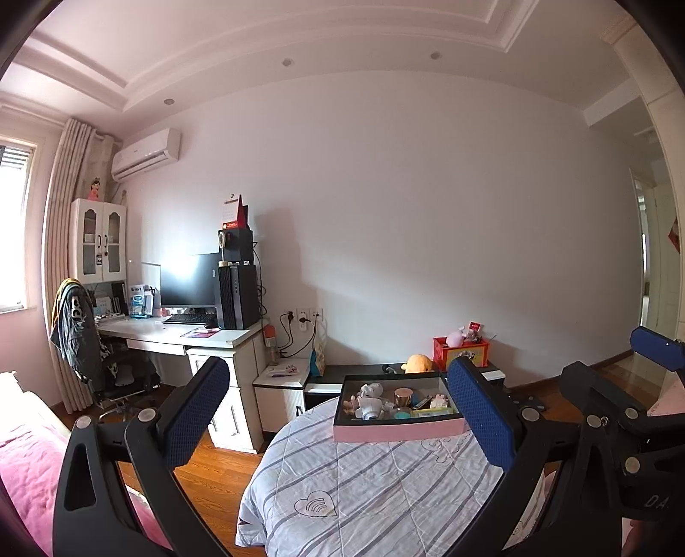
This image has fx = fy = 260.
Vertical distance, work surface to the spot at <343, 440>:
0.0 cm
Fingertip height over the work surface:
32.7 cm
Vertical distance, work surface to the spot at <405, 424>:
4.2 cm
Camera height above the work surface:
37.3 cm
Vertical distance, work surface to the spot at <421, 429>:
2.5 cm
